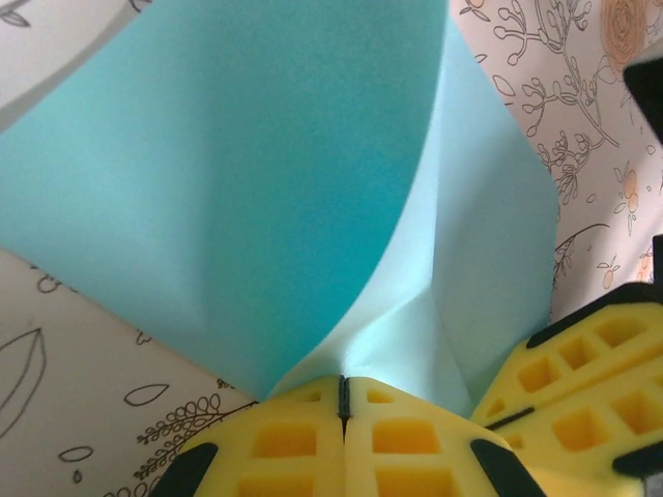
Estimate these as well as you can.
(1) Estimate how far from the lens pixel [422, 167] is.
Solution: Roughly 101 mm from the viewpoint.
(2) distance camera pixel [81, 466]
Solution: Close to 66 mm.
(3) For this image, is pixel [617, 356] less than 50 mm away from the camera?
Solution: no
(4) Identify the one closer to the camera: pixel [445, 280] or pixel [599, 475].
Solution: Pixel [599, 475] is nearer the lens.
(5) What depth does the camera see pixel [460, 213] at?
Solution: Looks like 112 mm.
